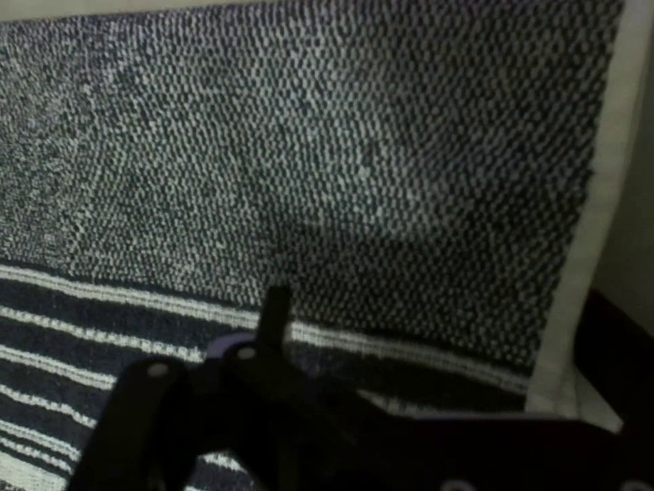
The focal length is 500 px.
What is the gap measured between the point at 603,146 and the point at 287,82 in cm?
10.5

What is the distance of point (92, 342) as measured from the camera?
221 mm

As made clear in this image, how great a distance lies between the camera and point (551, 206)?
14.9 centimetres

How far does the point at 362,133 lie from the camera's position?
0.172 meters

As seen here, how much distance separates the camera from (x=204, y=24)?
186 mm

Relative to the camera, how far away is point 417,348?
0.170m

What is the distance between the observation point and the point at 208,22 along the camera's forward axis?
185 mm

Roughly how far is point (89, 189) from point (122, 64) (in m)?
0.053

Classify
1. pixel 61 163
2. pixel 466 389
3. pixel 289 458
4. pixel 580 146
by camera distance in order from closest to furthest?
pixel 289 458, pixel 580 146, pixel 466 389, pixel 61 163

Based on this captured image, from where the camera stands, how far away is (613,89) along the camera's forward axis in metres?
0.140

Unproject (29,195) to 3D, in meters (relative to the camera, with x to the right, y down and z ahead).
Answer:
(-0.135, -0.023, 0.230)

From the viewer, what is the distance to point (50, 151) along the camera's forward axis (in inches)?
8.68

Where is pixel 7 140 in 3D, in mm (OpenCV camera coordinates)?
(-146, -48, 233)

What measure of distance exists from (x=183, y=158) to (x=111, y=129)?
3.3 cm

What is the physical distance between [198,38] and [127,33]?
0.033m

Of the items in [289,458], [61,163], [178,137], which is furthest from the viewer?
[61,163]

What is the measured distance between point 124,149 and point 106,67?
0.033 metres

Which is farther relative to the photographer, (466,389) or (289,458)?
(466,389)

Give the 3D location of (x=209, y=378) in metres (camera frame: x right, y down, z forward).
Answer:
(-0.027, 0.030, 0.114)

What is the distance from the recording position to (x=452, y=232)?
0.162m

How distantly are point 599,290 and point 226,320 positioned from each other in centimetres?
13.4

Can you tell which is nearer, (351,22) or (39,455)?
(351,22)

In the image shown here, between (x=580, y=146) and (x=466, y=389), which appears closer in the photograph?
(x=580, y=146)
